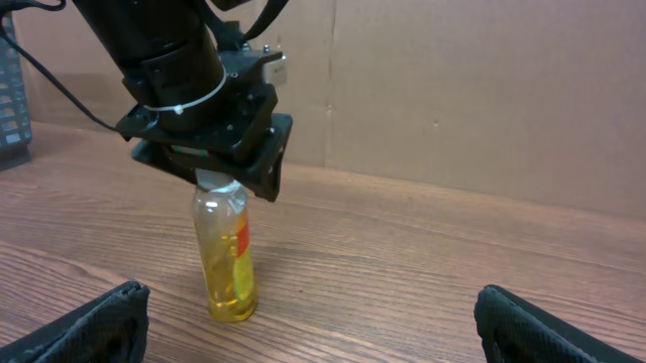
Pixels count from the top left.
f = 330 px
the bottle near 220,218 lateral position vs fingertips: 8cm left.
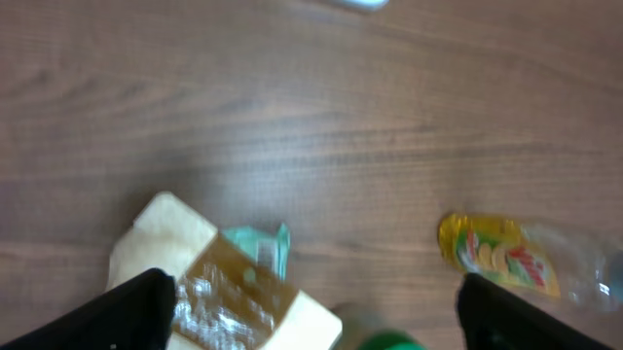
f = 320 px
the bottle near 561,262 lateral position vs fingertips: 29cm right.
